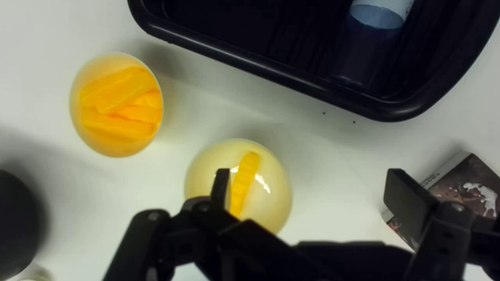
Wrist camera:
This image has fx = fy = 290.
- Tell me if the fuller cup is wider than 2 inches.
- Yes.
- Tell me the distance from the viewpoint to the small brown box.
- 8.0 inches.
